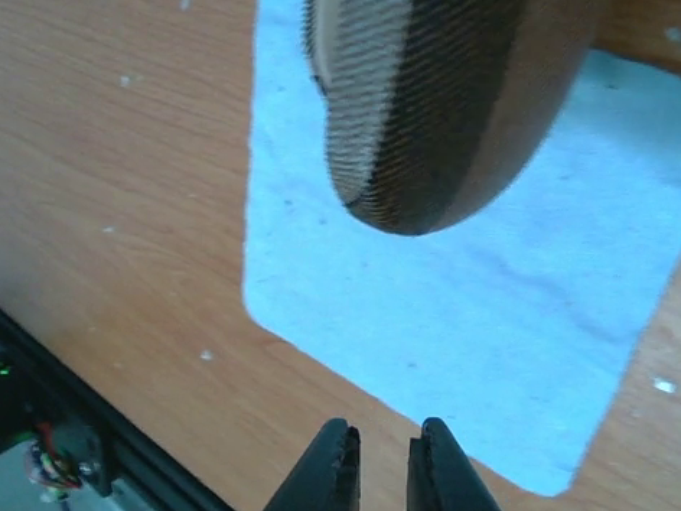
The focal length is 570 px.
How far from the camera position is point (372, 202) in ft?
0.289

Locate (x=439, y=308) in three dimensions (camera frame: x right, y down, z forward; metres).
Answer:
(0.031, 0.016, 0.175)

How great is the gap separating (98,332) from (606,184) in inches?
11.83

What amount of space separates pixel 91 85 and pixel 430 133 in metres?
0.218

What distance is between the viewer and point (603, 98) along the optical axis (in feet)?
0.407

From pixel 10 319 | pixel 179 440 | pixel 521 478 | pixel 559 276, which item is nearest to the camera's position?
pixel 559 276

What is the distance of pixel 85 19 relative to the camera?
0.238 meters

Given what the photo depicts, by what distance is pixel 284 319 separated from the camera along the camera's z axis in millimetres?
225

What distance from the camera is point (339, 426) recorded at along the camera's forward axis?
0.086m

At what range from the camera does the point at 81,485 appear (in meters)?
0.443

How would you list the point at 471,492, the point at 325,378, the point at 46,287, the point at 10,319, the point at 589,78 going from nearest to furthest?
the point at 471,492
the point at 589,78
the point at 325,378
the point at 46,287
the point at 10,319

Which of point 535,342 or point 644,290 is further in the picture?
point 535,342

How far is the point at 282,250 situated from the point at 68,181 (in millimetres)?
150

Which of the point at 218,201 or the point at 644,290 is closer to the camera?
the point at 644,290

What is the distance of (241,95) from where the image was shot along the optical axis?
0.647 feet

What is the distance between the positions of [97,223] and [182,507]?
179mm

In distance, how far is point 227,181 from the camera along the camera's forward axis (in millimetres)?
218

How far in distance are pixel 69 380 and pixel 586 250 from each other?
361 millimetres

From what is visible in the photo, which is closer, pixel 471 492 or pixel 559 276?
pixel 471 492

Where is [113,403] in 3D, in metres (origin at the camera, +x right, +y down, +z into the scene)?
(-0.143, 0.093, 0.366)

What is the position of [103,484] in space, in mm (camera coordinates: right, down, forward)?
(-162, 156, 397)

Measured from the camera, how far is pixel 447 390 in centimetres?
18.5

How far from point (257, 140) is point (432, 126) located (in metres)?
0.128
